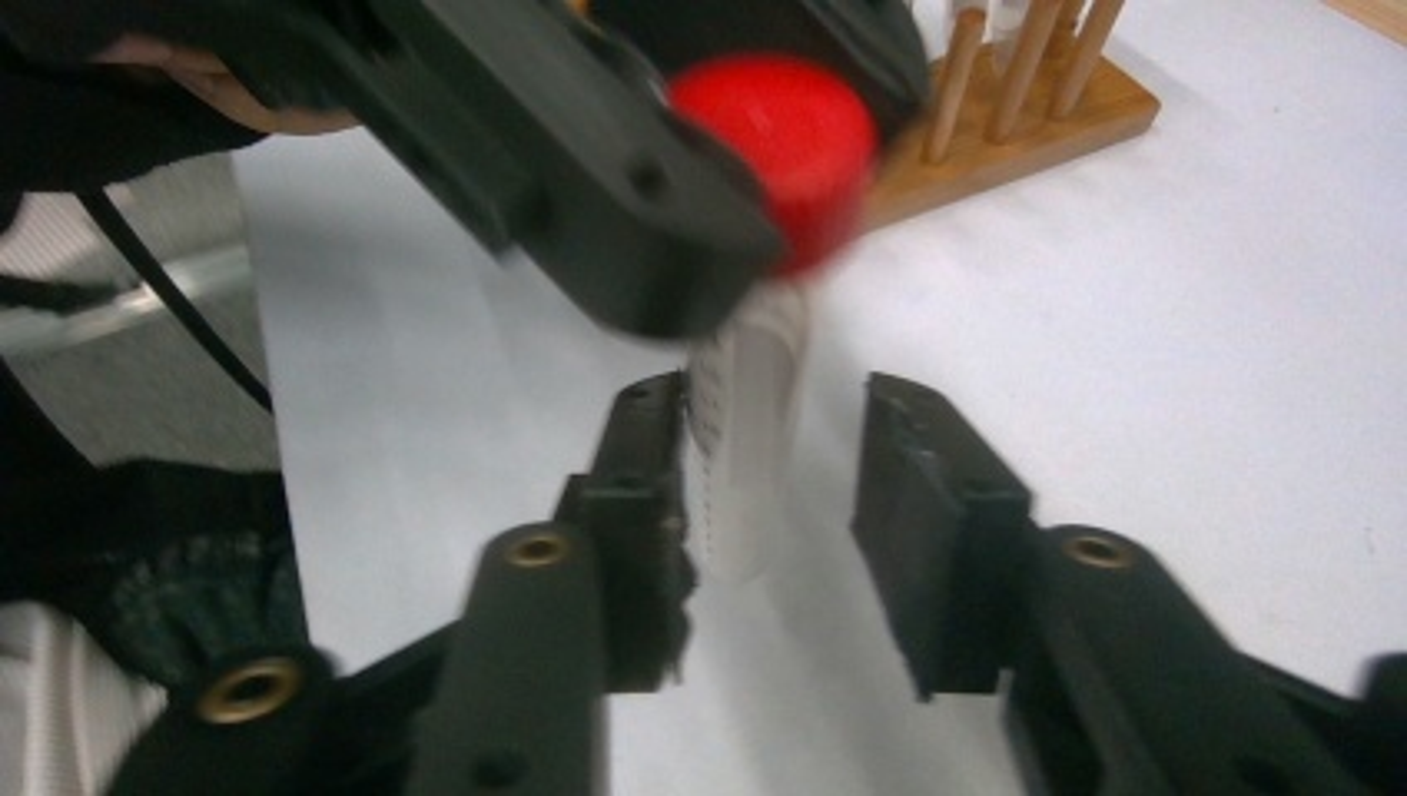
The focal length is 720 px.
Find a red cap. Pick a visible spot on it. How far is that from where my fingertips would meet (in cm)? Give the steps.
Where the fingertips would meet: at (759, 439), depth ≈ 11.2 cm
Red cap: at (774, 107), depth ≈ 7.1 cm
Ahead = object depth − fingertip depth = 7.1 − 11.2 = -4.1 cm
Right of the fingertips ≈ -0.2 cm
Down from the fingertips ≈ -3.5 cm
Total distance = √(ahead² + right² + down²) = √((-4.1)² + (-0.2)² + (-3.5)²) = 5.4 cm
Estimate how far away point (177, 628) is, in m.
0.260
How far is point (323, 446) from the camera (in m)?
0.236
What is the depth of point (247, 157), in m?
0.321
